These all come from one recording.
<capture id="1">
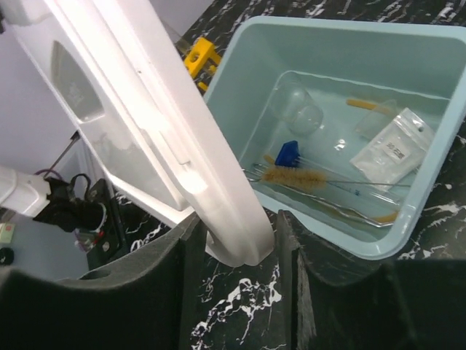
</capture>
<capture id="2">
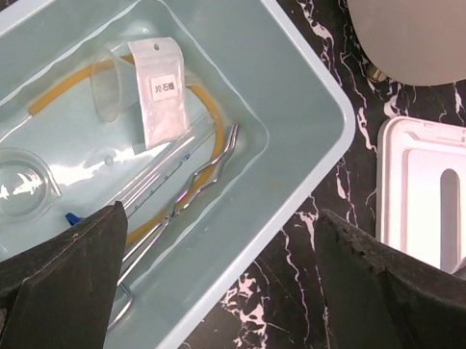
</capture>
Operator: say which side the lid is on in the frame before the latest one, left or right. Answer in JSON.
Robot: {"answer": "left"}
